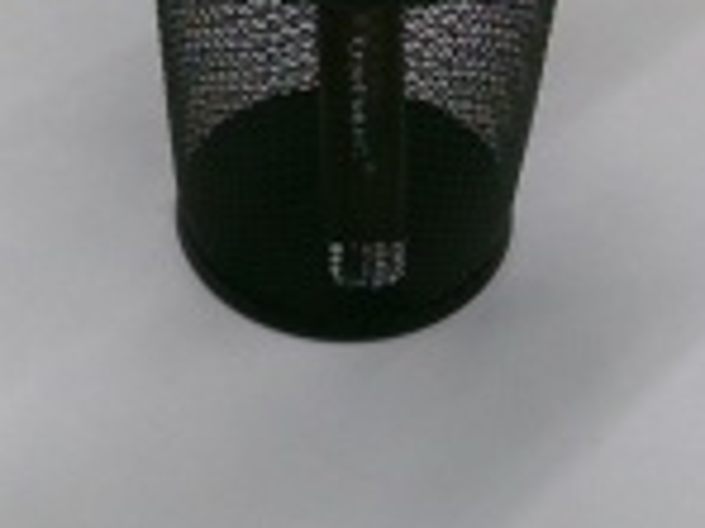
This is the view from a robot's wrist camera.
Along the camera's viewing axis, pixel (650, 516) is 8.4 in out.
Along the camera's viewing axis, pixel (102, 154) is 10.7 in out.
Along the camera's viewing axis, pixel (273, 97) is 7.3 in out.
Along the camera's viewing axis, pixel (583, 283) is 9.9 in out.
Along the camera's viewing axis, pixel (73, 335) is 9.2 in out.
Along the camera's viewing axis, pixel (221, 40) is 7.1 in out.
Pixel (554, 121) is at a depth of 11.3 in.
